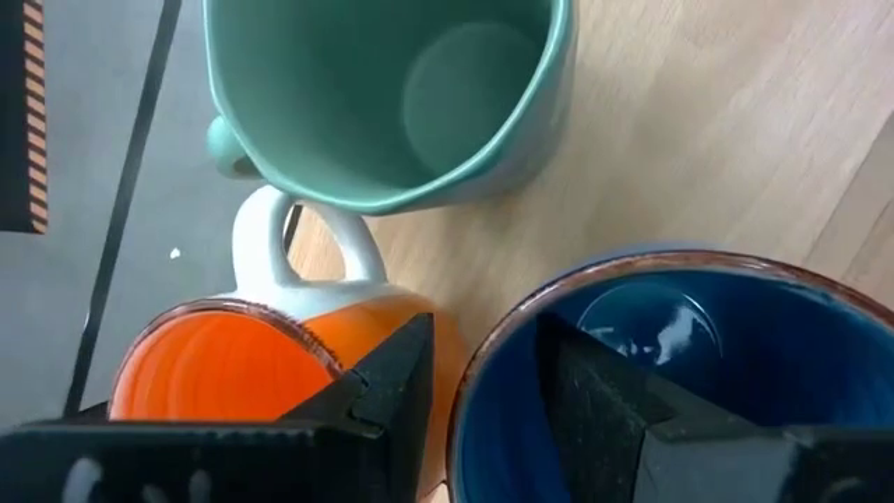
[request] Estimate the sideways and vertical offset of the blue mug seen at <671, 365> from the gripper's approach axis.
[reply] Move the gripper 2.7 inches right and 1.4 inches down.
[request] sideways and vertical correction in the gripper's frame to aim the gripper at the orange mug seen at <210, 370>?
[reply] Go 3.3 inches left and 1.0 inches down.
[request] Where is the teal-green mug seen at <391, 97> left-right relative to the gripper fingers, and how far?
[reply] Maybe 1.3 inches left.
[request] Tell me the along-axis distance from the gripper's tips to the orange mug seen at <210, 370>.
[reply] 0.8 inches.
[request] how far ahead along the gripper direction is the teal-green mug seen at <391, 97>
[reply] The teal-green mug seen at <391, 97>: 3.6 inches.
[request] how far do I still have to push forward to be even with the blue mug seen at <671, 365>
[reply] 1.6 inches more.
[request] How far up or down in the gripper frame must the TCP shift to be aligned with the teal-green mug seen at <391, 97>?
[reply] 2.1 inches up in the wrist view.
